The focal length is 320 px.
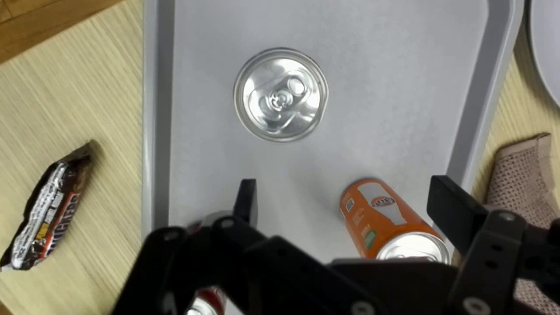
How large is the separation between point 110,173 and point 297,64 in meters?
0.199

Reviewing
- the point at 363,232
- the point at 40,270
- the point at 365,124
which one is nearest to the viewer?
the point at 363,232

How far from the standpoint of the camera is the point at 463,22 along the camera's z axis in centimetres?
27.7

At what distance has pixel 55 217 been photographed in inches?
11.00

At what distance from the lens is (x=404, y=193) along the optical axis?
318 millimetres

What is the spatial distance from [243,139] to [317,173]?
0.078 meters

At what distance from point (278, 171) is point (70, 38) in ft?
0.685

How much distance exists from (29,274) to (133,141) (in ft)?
0.592

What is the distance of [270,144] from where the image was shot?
29.7 centimetres

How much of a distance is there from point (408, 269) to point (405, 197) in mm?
245

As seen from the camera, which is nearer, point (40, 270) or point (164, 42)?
point (164, 42)

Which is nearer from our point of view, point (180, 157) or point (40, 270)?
point (180, 157)

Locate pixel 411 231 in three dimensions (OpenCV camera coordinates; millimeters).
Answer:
(87, 52, 215)

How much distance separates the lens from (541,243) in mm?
107

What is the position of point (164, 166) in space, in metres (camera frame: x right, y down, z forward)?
(-0.108, 0.012, 0.292)

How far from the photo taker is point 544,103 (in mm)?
305

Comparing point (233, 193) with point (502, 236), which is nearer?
point (502, 236)

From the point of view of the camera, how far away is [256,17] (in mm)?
267

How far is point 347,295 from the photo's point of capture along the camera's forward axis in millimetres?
72

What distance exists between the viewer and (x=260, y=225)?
1.046 ft

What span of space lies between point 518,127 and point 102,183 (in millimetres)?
402

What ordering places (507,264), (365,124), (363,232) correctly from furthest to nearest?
(365,124)
(363,232)
(507,264)

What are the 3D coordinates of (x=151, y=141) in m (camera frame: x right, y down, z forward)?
(-0.113, -0.011, 0.274)
